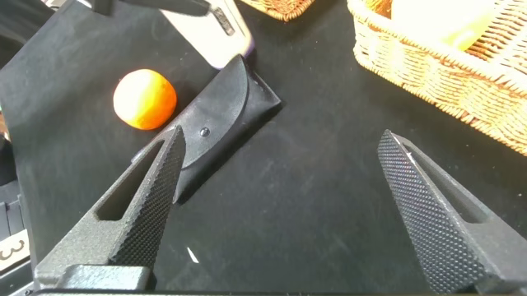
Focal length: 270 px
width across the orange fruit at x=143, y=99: 7.4 cm
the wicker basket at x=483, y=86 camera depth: 17.4 cm
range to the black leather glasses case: 27.8 cm
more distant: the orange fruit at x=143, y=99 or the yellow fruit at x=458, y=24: The orange fruit
